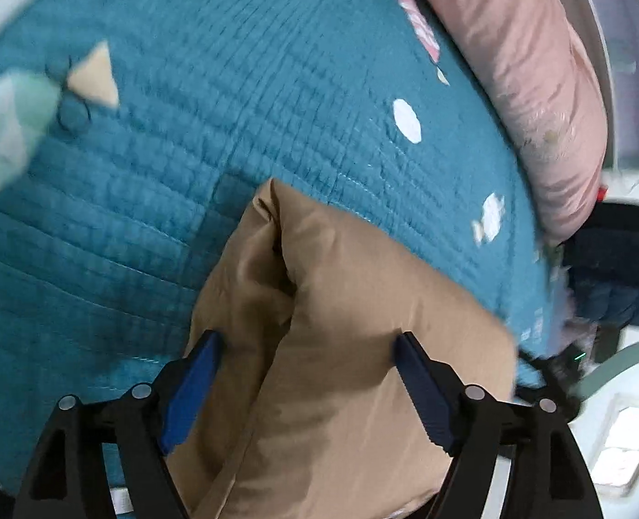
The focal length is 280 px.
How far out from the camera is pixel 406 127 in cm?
20.7

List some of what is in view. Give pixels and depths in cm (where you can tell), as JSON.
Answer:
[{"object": "pink pillow", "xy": [538, 81]}, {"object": "tan garment", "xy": [354, 287], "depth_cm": 11.0}, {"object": "teal quilted bedspread", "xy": [216, 127], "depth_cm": 11.7}]

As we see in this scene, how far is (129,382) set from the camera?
0.10m

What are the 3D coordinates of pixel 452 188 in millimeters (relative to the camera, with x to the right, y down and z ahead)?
(136, -73, 261)

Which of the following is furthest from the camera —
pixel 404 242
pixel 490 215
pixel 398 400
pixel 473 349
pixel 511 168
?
pixel 511 168

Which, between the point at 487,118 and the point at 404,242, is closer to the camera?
the point at 404,242

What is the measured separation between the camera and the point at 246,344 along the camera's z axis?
0.11m

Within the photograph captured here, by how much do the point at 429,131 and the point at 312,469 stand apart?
0.27m

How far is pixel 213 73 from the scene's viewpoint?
0.364 ft

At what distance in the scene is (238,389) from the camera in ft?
0.34

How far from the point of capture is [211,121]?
0.376ft

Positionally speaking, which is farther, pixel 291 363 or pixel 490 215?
pixel 490 215

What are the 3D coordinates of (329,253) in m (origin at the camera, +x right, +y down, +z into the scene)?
(0.004, -0.002, 0.106)

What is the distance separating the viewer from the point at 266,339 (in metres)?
0.11

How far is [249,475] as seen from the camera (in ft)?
0.28

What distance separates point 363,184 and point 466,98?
0.882 ft

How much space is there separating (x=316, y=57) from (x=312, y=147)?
0.221ft

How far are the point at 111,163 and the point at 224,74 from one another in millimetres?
71
